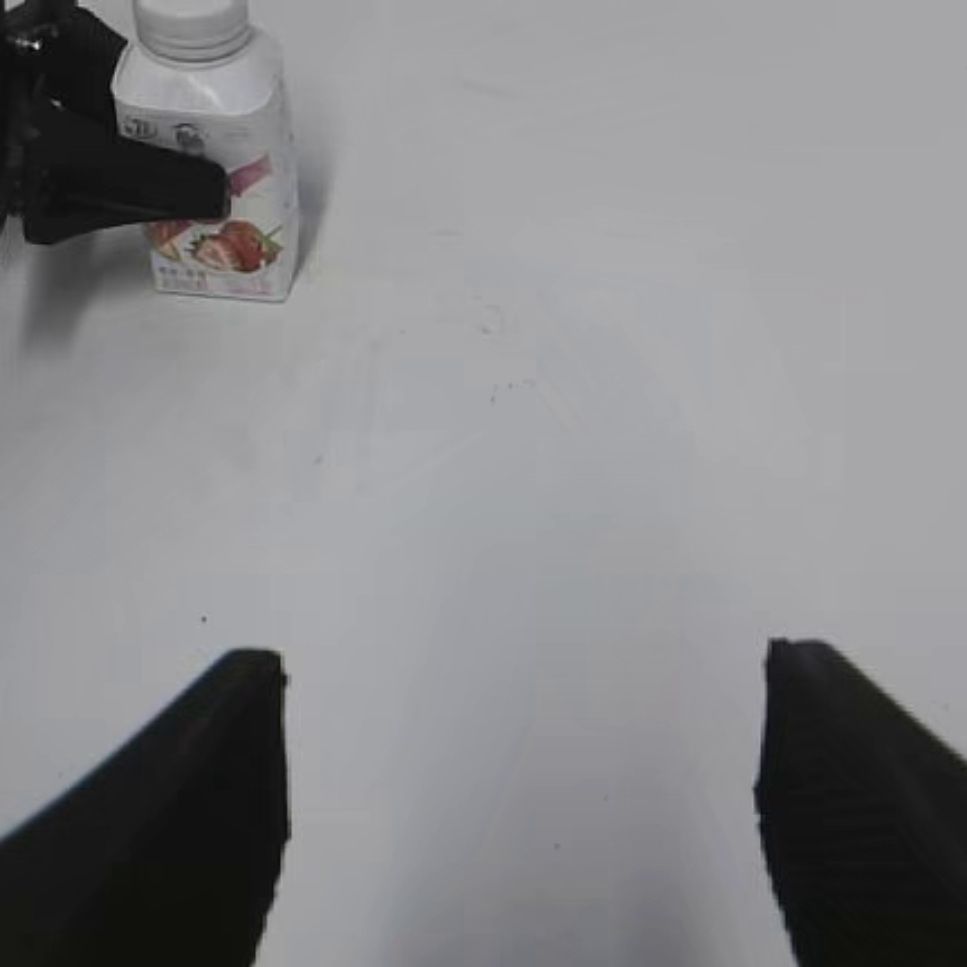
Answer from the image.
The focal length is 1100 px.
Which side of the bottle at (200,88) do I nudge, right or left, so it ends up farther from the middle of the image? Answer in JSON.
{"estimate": "right"}

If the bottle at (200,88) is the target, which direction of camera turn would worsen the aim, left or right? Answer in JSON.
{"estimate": "right"}

